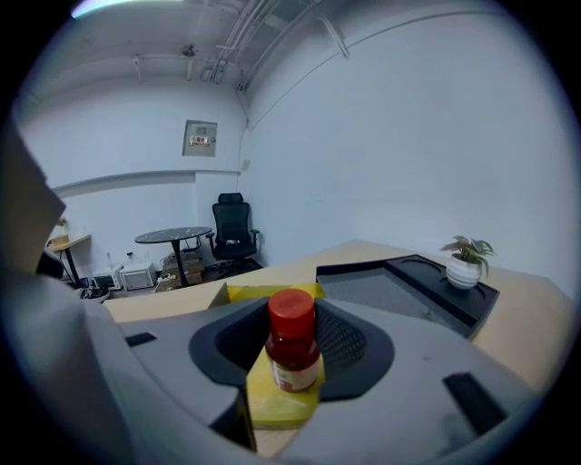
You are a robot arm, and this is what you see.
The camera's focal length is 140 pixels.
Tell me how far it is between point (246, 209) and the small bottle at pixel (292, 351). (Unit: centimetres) Approximately 204 centimetres.
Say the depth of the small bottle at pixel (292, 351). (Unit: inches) Estimated at 3 inches.
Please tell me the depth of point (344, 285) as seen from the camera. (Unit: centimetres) It's roughly 21 centimetres from the lens.
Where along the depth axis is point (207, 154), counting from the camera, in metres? About 1.67 metres.
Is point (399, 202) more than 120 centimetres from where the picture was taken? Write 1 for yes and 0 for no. 0
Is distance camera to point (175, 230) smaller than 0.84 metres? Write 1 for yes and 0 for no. 0
